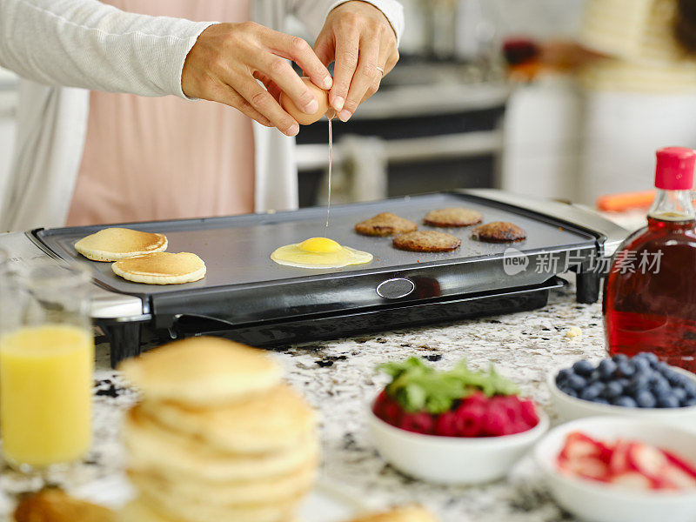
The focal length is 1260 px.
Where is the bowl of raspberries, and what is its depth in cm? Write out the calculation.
Pixel: (451, 423)
Edges: (370, 412), (542, 433)
Span in the image = sqrt((542 - 370)^2 + (433 - 412)^2) = 173 px
Real span ≈ 11.9 cm
Distance = focal length * real span / span in the image = 1260 * 11.9 / 173 = 86.7 cm
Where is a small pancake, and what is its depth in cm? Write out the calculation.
Pixel: (204, 457)
Edges: (124, 443), (314, 460)
Span in the image = sqrt((314 - 124)^2 + (460 - 443)^2) = 191 px
Real span ≈ 11.0 cm
Distance = focal length * real span / span in the image = 1260 * 11.0 / 191 = 72.6 cm
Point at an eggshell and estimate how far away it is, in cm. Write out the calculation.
Pixel: (299, 113)
Edges: (286, 110), (328, 97)
Span in the image = sqrt((328 - 286)^2 + (110 - 97)^2) = 44 px
Real span ≈ 4.2 cm
Distance = focal length * real span / span in the image = 1260 * 4.2 / 44 = 120.3 cm
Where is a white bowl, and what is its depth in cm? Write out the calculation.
Pixel: (451, 452)
Edges: (378, 451), (525, 452)
Span in the image = sqrt((525 - 378)^2 + (452 - 451)^2) = 147 px
Real span ≈ 9.9 cm
Distance = focal length * real span / span in the image = 1260 * 9.9 / 147 = 84.9 cm
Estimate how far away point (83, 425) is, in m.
0.881
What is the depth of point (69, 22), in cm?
122.2
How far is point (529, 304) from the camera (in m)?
1.228
